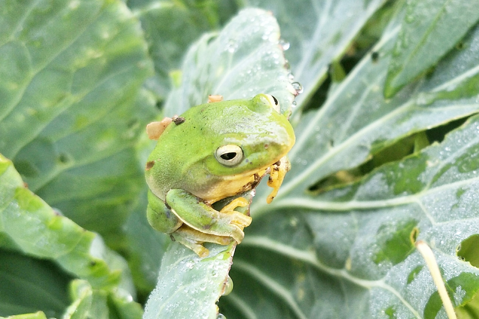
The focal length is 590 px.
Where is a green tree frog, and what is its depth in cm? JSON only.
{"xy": [214, 167], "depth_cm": 12.7}
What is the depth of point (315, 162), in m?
0.173
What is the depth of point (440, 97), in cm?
15.1
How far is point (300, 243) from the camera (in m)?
0.169
